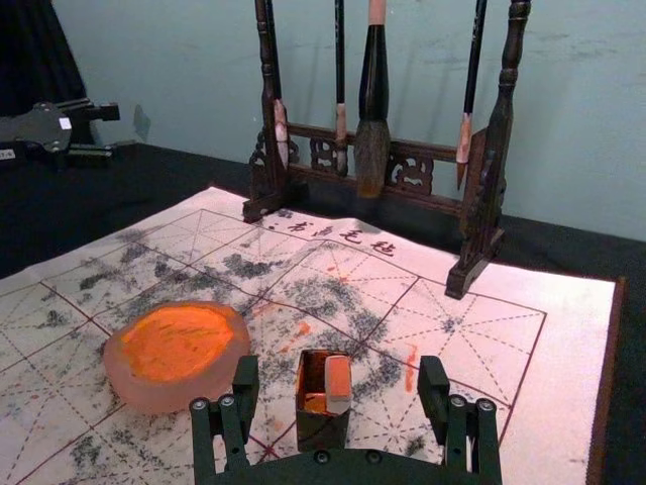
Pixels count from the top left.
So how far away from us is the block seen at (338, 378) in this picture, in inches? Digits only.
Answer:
7
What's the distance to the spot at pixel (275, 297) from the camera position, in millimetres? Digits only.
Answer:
332
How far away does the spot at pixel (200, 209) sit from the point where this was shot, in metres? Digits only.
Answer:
0.51
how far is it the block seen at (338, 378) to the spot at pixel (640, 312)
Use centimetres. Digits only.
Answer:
25
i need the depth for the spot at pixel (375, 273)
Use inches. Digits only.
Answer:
14
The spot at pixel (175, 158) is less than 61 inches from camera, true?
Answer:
yes
